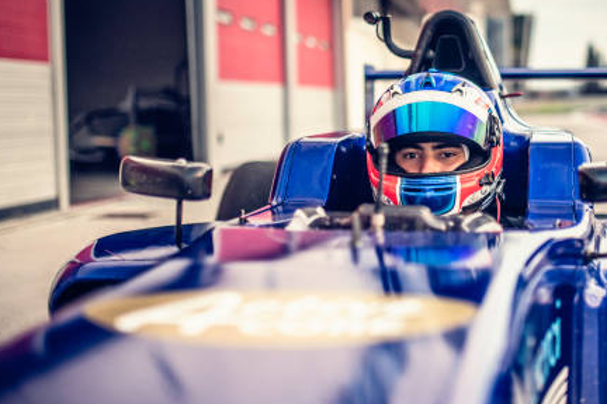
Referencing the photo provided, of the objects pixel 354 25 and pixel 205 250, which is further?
pixel 354 25

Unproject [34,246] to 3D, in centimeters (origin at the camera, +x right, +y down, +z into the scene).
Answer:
(-208, 34, 712)

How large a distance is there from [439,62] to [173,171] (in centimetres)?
241

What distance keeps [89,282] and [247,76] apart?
12646 millimetres

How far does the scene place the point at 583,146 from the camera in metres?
3.28

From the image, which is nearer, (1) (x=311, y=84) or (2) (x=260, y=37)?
(2) (x=260, y=37)

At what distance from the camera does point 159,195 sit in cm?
232

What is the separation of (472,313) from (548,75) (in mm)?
3552

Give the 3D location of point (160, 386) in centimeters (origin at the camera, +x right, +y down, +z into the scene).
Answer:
(-21, 27, 131)

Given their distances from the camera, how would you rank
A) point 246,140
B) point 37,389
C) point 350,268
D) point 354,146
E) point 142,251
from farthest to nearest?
point 246,140
point 354,146
point 142,251
point 350,268
point 37,389

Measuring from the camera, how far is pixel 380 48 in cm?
2525

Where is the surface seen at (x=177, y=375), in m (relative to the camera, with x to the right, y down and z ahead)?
(-0.18, 0.25, 1.33)

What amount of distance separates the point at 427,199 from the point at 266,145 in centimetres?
1303

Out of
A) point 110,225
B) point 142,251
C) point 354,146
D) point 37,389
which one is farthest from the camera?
point 110,225

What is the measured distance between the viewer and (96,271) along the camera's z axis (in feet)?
8.53

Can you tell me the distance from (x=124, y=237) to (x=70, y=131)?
13.6 meters

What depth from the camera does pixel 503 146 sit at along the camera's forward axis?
3.73 m

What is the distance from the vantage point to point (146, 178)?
90.8 inches

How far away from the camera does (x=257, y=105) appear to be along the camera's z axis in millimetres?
15528

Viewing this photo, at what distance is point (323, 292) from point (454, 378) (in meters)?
0.36

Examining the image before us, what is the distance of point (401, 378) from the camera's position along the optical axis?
1.27 meters

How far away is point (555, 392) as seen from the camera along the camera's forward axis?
1.94 metres

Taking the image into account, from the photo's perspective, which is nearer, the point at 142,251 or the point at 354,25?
the point at 142,251
